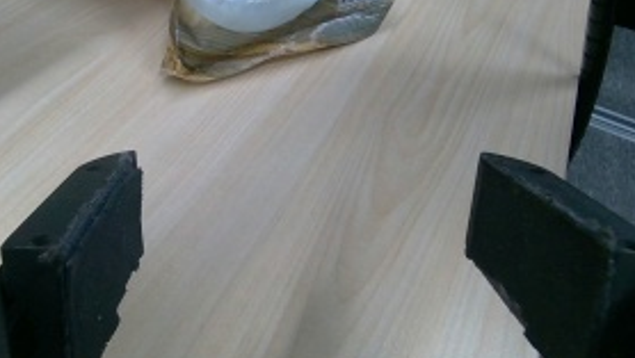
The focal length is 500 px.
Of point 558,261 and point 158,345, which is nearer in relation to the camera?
point 558,261

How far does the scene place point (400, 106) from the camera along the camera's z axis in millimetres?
255

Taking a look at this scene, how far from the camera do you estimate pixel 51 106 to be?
217 millimetres

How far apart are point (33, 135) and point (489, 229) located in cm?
19.1

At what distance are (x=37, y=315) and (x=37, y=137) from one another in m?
0.167

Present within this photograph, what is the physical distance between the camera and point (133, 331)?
0.162 metres

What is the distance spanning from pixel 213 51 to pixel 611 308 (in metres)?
0.205

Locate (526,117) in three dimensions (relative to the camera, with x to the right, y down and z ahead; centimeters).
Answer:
(10.5, -3.2, 26.4)

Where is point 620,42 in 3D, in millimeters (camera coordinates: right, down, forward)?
(887, -408, 1542)

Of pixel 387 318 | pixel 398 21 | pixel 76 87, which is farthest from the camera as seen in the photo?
pixel 398 21

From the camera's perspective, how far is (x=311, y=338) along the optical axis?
172 mm

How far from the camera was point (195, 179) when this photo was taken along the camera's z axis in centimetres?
20.5

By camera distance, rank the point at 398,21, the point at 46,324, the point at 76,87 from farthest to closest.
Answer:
the point at 398,21 > the point at 76,87 > the point at 46,324

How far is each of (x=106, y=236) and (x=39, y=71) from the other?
19.4cm

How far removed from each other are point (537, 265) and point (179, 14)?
200mm

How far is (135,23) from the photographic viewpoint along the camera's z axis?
0.263 metres

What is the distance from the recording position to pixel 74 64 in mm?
235

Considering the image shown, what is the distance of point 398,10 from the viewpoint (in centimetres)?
31.1

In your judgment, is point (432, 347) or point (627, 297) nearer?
point (627, 297)

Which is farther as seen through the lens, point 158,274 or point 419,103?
point 419,103

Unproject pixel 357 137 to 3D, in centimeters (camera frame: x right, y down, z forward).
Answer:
(1.8, -1.9, 23.5)

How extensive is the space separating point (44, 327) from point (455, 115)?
0.737ft

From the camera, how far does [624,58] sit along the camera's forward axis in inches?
58.78
